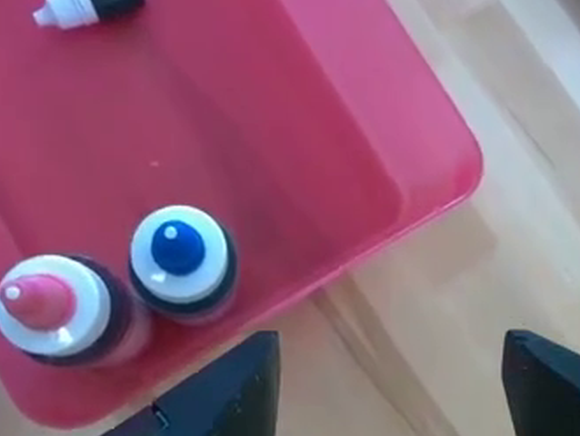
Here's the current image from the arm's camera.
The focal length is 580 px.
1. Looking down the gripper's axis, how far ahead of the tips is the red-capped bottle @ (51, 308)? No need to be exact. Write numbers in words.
four centimetres
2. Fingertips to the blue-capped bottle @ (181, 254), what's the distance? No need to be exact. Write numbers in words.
eight centimetres
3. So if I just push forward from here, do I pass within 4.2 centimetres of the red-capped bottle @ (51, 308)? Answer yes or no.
no
